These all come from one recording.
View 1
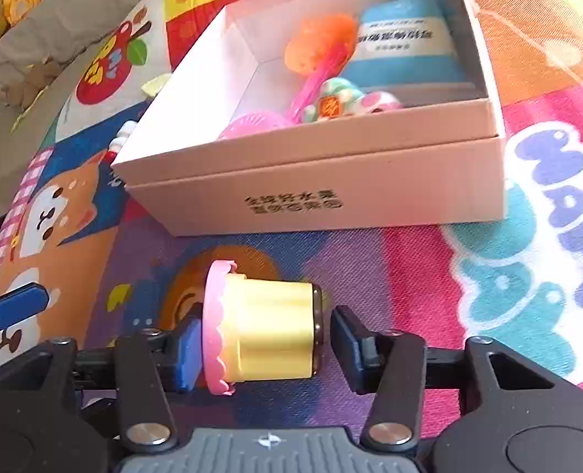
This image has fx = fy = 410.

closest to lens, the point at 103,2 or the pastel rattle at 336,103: The pastel rattle at 336,103.
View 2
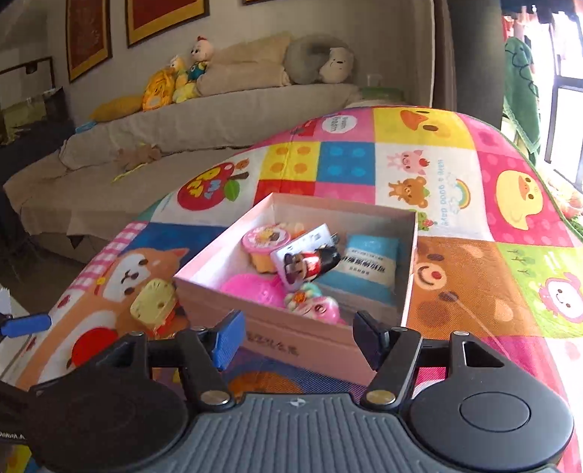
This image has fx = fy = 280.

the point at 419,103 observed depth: 71.4 centimetres.
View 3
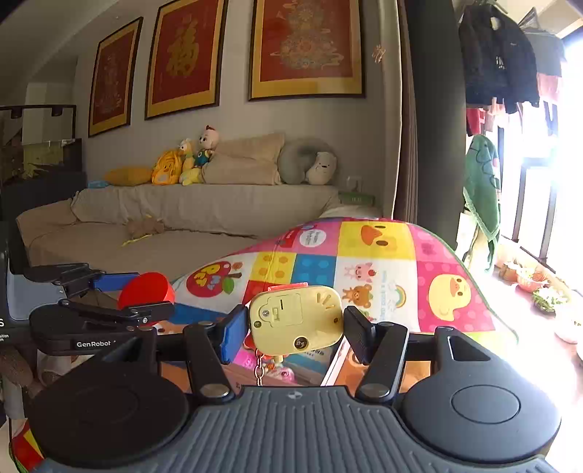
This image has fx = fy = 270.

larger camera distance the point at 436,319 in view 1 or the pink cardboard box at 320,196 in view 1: The pink cardboard box at 320,196 in view 1.
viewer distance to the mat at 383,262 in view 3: 64.0 centimetres.
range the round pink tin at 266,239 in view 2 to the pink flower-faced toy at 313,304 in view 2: 11.8 centimetres.
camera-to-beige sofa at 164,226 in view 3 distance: 156.7 centimetres.
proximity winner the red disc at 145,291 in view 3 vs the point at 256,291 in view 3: The red disc at 145,291 in view 3.
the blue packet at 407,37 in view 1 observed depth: 21.2 centimetres.
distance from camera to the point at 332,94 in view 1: 21.1 centimetres.
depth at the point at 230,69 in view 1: 31.5 centimetres.
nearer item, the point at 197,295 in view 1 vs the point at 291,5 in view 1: The point at 197,295 in view 1.
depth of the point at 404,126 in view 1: 14.6 centimetres.
